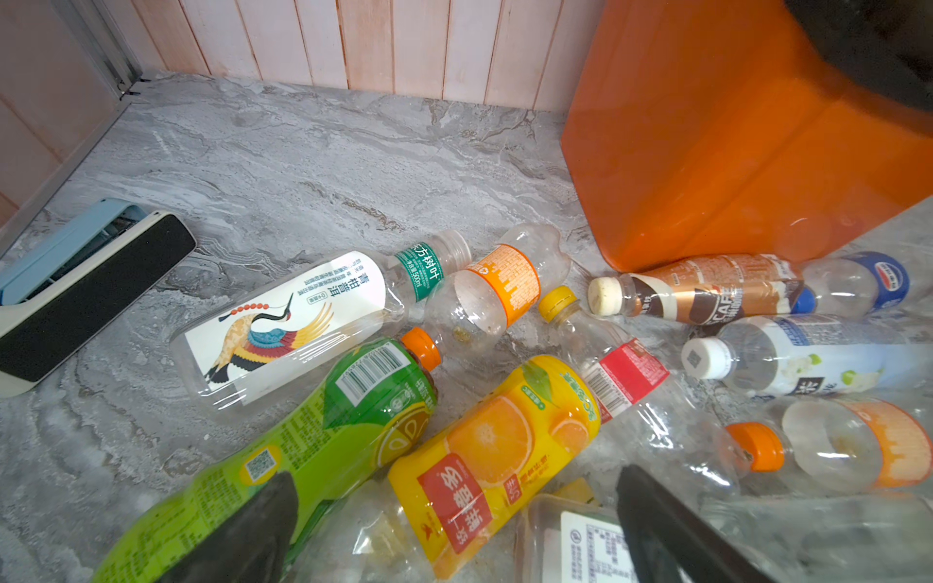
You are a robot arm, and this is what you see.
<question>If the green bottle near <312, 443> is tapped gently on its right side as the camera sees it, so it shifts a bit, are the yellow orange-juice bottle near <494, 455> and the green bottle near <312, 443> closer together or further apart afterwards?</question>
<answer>further apart</answer>
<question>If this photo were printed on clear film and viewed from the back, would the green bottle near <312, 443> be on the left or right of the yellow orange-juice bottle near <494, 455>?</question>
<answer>right</answer>
